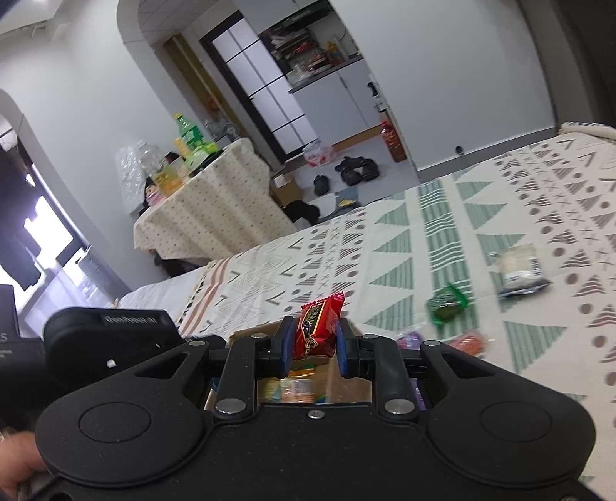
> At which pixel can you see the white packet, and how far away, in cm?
(518, 269), 27.1 cm
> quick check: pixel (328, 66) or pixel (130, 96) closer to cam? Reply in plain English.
That's pixel (130, 96).
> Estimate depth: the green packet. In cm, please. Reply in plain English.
It's about 29.5 cm away.
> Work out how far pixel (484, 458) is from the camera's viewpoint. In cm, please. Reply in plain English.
Pixel (484, 458) sits about 3.6 cm away.
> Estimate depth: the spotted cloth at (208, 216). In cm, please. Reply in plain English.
The spotted cloth at (208, 216) sits about 88.2 cm away.
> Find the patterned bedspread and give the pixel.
(424, 239)
